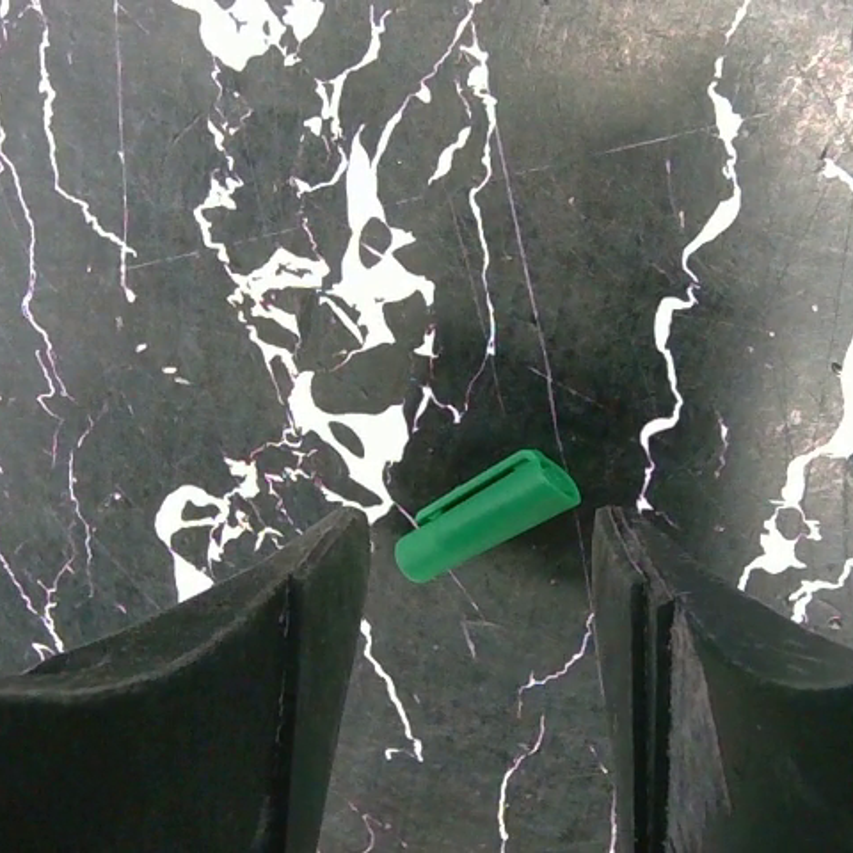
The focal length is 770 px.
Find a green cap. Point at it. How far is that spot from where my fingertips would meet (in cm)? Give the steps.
Where the fingertips would meet: at (478, 523), depth ~ 14.9 cm
Green cap: at (523, 493), depth ~ 15.4 cm
Ahead = object depth - fingertip depth = 15.4 - 14.9 = 0.5 cm
Right of the fingertips ~ 0.9 cm
Down from the fingertips ~ -0.5 cm
Straight-line distance = sqrt(ahead**2 + right**2 + down**2) = sqrt(0.5**2 + 0.9**2 + (-0.5)**2) = 1.1 cm
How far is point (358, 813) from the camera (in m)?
0.208
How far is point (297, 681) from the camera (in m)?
0.101
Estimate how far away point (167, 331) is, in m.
0.166
